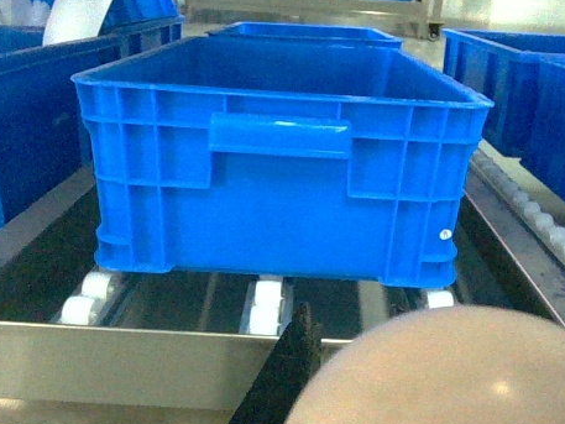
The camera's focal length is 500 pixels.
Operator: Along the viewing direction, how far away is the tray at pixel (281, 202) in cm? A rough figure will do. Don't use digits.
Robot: forty centimetres
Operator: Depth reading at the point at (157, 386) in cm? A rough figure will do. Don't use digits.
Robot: thirty-seven centimetres
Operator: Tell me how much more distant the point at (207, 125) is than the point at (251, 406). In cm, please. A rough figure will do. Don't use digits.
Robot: twenty-eight centimetres
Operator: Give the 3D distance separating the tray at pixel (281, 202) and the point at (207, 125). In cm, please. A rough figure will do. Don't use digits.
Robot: eight centimetres
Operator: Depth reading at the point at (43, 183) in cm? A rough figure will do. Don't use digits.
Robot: fifty-five centimetres
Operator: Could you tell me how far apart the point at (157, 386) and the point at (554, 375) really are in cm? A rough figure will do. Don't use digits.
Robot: thirty-three centimetres
